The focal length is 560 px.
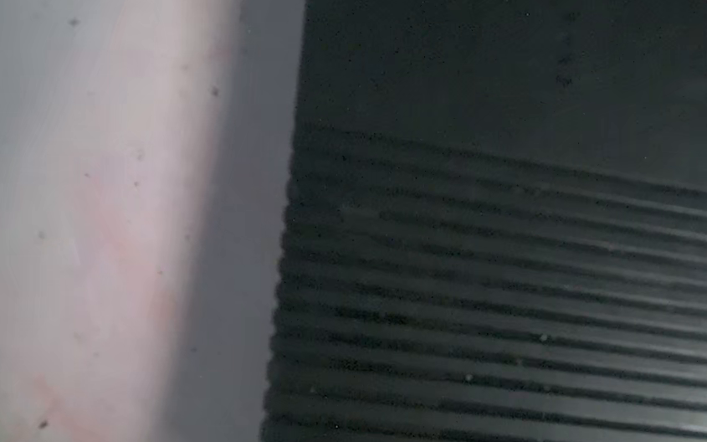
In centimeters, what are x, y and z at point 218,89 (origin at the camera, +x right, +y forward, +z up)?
(-2.1, 10.5, 1.9)

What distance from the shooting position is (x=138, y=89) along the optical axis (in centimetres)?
10.6

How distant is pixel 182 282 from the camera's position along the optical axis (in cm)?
10.0

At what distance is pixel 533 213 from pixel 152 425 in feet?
0.23

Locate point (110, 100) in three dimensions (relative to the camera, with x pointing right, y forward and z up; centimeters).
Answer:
(-3.8, 10.5, 1.6)

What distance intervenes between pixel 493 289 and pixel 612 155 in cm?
2.6

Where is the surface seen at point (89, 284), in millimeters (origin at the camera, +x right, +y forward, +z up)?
(-42, 101, -11)

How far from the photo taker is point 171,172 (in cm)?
10.3

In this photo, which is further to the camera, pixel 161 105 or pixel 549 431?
pixel 161 105

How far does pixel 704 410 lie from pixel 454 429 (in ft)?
0.12

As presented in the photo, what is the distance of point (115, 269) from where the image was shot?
0.10 meters

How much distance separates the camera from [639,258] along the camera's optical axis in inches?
2.98

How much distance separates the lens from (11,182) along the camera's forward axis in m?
0.10

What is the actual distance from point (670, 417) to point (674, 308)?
0.57 inches

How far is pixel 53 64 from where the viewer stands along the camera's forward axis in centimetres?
10.7

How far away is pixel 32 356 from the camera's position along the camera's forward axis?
0.325 feet

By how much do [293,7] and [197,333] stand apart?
0.05 metres

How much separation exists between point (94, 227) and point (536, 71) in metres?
0.07

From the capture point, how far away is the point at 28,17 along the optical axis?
108 millimetres

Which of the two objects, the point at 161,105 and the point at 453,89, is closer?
the point at 453,89

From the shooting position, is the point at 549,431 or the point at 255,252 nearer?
the point at 549,431
